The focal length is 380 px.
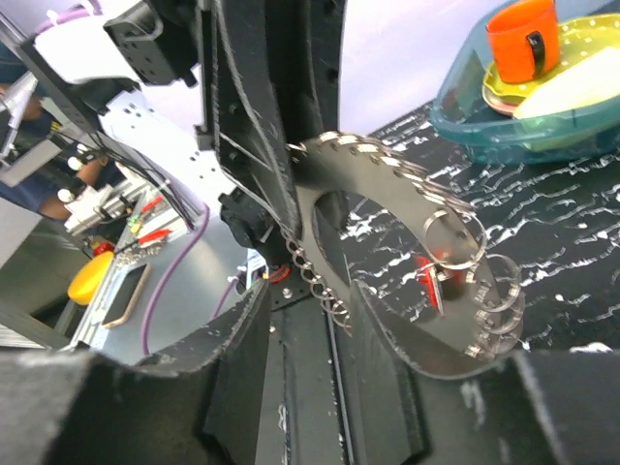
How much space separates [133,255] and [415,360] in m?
0.980

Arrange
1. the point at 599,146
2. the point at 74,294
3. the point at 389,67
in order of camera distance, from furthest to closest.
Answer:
the point at 74,294 → the point at 389,67 → the point at 599,146

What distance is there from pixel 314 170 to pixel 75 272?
10.129ft

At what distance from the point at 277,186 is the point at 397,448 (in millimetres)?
145

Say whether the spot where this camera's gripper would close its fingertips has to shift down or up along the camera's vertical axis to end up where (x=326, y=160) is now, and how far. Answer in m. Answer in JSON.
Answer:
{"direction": "up", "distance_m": 0.054}

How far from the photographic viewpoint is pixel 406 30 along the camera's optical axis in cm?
66.9

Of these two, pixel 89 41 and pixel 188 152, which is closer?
pixel 89 41

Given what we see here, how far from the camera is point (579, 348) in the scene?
1.014ft

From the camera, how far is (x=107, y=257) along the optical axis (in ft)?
7.784

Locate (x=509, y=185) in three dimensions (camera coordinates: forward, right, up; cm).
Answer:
(47.0, 24.4, 6.4)

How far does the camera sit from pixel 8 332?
2027 millimetres

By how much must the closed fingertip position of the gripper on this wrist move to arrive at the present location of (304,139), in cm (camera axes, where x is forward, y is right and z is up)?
(6.1, -0.3, 7.3)

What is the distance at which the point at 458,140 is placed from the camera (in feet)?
1.540

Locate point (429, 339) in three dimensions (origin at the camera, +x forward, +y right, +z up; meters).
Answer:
(0.086, 0.026, -0.023)

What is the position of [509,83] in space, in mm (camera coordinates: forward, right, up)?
(571, 296, 232)

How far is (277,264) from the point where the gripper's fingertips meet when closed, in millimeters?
425

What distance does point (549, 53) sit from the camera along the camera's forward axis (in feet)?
1.695

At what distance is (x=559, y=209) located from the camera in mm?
411

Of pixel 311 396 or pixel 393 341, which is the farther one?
pixel 311 396

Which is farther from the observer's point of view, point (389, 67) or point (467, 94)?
point (389, 67)

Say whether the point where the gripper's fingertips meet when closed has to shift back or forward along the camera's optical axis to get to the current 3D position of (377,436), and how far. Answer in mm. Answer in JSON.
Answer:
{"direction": "back", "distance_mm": 67}

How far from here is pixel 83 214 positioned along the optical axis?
1305 millimetres

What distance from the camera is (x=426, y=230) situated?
14.5cm

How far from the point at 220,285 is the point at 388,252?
305 millimetres

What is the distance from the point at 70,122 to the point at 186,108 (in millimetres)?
221

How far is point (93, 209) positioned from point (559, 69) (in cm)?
136.0

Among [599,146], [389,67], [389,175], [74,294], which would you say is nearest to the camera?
[389,175]
